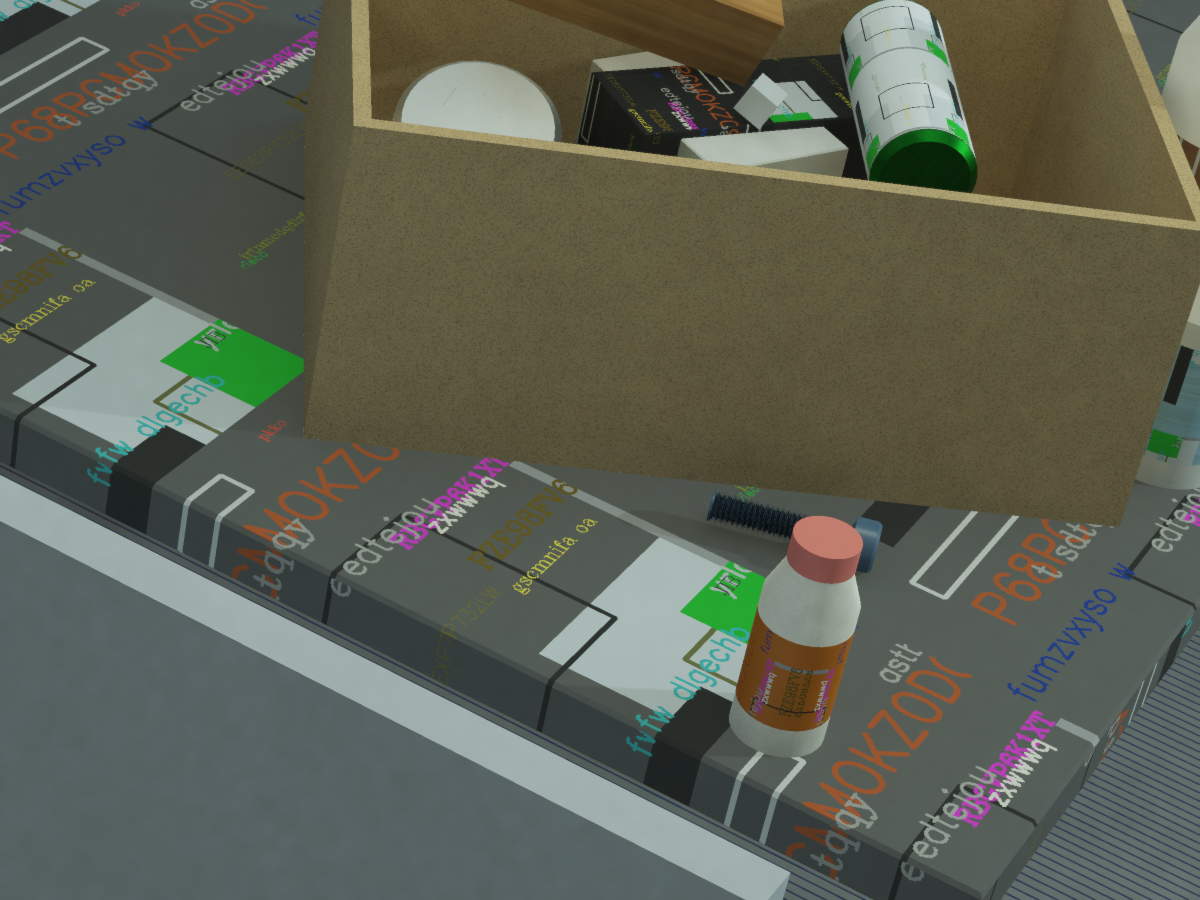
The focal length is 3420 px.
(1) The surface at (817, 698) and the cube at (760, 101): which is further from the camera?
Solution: cube at (760, 101)
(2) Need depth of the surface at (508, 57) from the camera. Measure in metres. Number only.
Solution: 1.83
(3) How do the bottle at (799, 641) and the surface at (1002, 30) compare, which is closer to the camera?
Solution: bottle at (799, 641)
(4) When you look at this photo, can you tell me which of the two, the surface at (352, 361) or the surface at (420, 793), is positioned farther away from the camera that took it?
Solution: surface at (352, 361)
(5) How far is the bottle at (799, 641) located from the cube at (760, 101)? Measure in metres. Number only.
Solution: 0.37
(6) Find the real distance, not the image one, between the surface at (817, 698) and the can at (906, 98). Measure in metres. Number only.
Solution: 0.35
